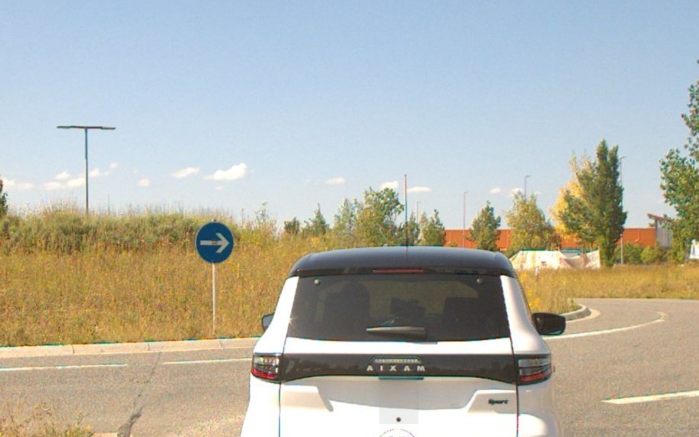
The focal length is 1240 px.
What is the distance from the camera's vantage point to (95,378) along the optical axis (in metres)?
13.2

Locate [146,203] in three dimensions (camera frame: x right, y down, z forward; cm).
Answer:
(-414, -30, 2515)

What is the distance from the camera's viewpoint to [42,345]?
1579cm

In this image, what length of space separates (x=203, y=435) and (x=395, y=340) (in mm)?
4369

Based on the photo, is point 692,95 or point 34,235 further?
point 692,95

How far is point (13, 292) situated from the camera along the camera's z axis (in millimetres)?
19103

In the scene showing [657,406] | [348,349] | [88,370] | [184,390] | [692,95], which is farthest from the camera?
[692,95]

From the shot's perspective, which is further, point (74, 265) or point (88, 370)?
point (74, 265)

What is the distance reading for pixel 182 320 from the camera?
17308 millimetres

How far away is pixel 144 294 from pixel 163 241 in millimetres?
4936

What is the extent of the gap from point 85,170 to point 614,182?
27.1 m

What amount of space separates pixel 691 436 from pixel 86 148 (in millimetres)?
46531

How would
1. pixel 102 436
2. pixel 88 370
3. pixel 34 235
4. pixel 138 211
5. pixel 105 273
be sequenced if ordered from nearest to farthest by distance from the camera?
1. pixel 102 436
2. pixel 88 370
3. pixel 105 273
4. pixel 34 235
5. pixel 138 211

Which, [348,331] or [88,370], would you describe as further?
[88,370]

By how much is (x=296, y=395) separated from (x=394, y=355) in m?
0.47

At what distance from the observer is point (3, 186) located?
2607 centimetres

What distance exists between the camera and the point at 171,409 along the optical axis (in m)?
10.8

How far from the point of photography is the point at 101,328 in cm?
1665

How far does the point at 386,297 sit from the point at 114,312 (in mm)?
13808

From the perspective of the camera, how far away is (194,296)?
1937cm

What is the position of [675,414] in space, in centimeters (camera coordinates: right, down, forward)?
(268, 155, 1045)

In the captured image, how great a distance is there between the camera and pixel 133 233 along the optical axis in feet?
79.1

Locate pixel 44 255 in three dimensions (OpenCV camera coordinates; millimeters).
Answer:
(-5351, 626, 21484)
